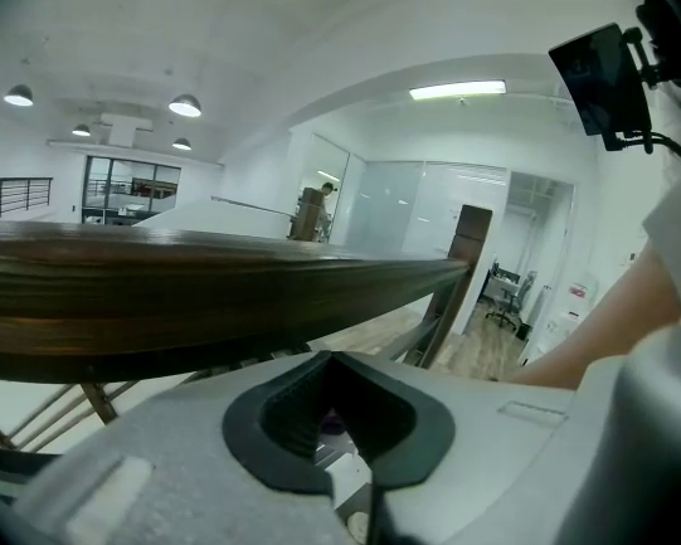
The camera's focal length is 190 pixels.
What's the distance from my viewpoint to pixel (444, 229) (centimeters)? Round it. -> 249 centimeters
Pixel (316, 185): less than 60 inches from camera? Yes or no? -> no
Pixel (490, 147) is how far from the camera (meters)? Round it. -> 1.88 meters
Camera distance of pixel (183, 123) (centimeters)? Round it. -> 333 centimeters
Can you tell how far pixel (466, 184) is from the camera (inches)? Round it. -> 87 inches
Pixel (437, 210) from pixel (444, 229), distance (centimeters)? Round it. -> 30 centimeters
